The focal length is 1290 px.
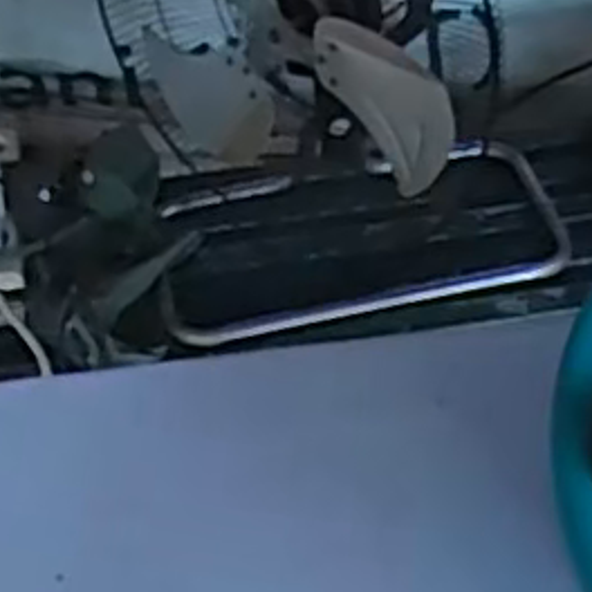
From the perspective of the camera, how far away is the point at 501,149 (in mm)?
1408

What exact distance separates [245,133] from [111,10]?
0.188 meters

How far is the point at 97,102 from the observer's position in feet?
5.309

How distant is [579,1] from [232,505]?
3.549 ft

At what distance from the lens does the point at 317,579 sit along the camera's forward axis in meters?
0.609

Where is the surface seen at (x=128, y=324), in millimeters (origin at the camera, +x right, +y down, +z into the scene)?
(-165, 28, 1282)

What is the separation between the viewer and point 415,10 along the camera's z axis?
123.0 cm

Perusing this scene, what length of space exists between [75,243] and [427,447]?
2.400 ft

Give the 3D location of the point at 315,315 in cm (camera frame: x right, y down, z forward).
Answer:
(1.9, 1.9, 126.0)

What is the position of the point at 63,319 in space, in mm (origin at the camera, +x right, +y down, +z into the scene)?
(-225, 23, 1258)

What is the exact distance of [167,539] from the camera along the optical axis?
2.063 ft

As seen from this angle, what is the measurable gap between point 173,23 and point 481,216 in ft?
1.237

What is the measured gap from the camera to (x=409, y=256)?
1353 millimetres

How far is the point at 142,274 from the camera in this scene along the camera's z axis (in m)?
1.302

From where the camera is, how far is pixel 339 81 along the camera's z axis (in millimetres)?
1134

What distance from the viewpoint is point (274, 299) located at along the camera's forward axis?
4.434 ft

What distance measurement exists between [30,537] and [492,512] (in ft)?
0.738
